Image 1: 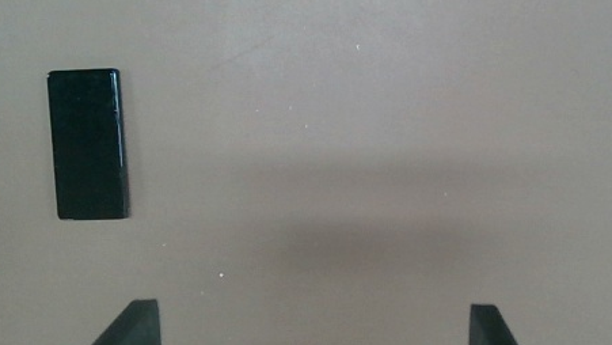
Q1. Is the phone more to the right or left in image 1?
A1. left

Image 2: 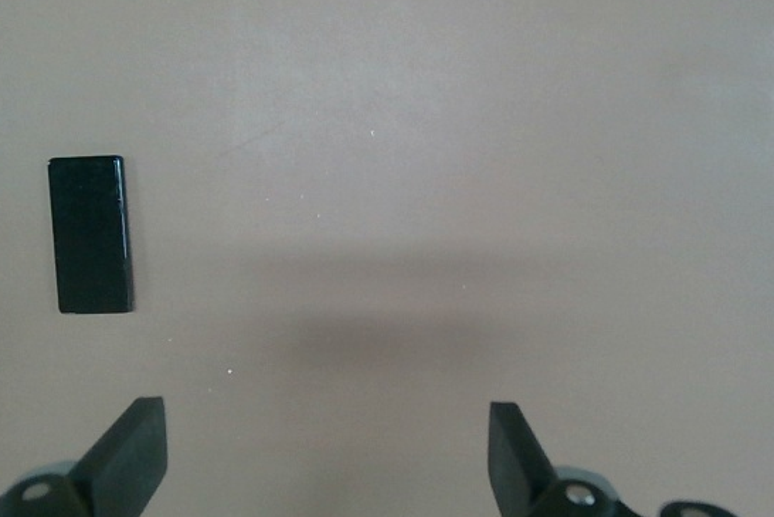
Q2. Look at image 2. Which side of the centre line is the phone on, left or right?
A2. left

